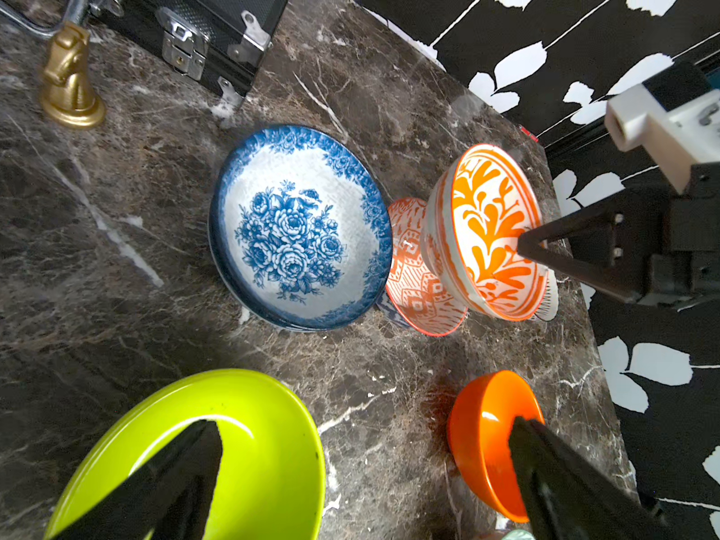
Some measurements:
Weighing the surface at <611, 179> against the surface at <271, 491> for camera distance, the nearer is the surface at <271, 491>.
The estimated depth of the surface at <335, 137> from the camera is 31.5 cm.
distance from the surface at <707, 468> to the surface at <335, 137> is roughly 81.7 cm
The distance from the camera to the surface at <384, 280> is 20.5 cm.
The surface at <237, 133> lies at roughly 24.9 cm from the camera.
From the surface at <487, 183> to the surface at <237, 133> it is 20.6 cm.
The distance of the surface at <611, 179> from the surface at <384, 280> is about 77.1 cm.
